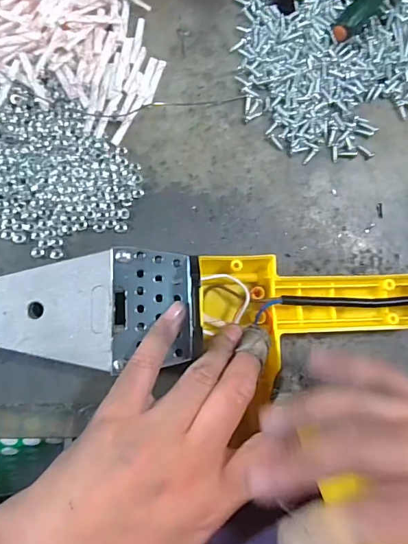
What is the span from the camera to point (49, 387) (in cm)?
25.7

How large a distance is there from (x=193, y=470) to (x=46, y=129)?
21.9 cm

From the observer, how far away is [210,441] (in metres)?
0.20

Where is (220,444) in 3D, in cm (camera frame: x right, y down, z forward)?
(0.8, 8.0, 19.9)

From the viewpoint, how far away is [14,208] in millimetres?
260

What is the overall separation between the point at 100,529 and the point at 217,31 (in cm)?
30.8

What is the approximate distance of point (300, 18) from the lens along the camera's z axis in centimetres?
28.0

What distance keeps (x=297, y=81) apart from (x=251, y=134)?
0.05 m

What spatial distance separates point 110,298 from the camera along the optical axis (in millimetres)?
235

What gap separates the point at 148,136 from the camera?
0.27 metres

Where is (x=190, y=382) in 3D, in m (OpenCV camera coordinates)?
(-0.007, 0.055, 0.211)

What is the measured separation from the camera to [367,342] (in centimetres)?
27.2

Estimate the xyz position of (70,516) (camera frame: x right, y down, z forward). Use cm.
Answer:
(-5.9, 10.7, 19.1)

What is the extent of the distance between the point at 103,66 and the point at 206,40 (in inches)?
3.01

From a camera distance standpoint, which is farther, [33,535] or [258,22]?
[258,22]

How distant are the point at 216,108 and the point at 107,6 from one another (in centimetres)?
10.3

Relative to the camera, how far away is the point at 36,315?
9.16 inches

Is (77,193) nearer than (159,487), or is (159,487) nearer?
(159,487)

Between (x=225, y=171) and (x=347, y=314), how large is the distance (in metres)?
0.12

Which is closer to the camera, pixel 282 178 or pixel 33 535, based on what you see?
pixel 33 535

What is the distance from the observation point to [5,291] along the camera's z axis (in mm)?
232
